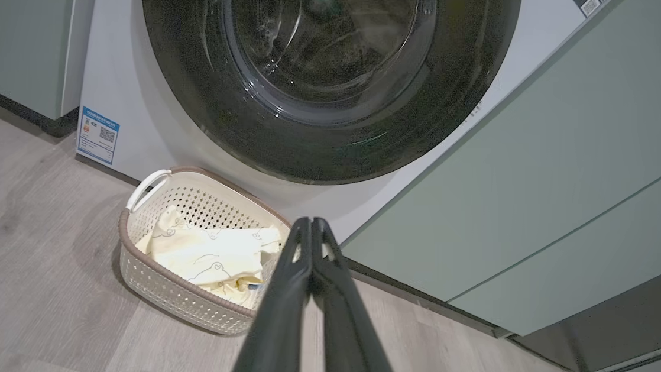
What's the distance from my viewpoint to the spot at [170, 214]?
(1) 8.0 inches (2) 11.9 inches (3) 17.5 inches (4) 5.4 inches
3
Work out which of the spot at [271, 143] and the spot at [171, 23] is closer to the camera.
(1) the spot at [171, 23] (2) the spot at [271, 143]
1
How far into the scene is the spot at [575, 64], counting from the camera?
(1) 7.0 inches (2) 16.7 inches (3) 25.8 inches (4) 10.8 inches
2
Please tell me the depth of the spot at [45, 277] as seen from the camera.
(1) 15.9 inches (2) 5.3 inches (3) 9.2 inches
1
